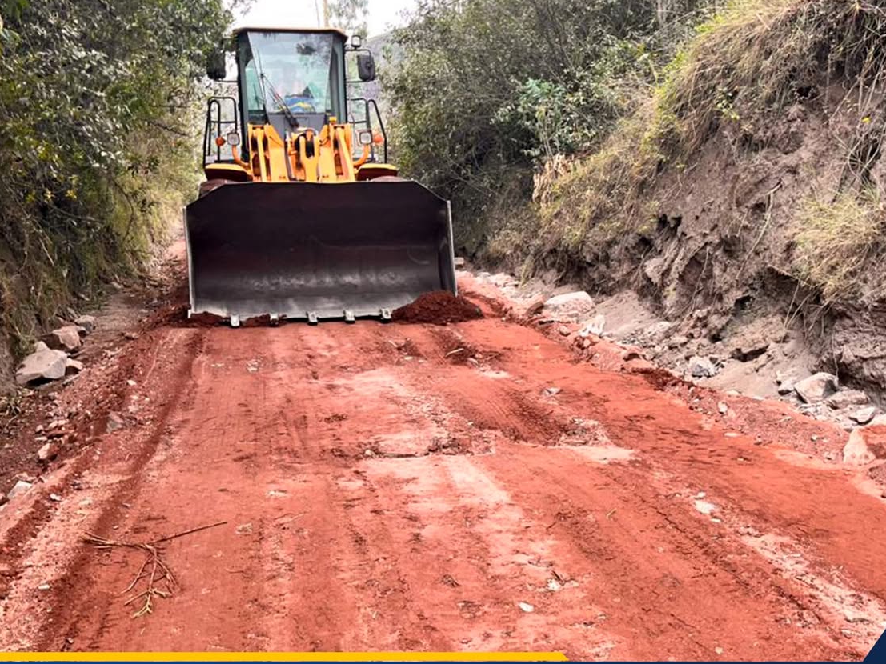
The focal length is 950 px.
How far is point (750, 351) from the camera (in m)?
7.66
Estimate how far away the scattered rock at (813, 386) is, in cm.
668.4
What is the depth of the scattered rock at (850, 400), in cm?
648.0
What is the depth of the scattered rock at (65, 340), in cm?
889.8
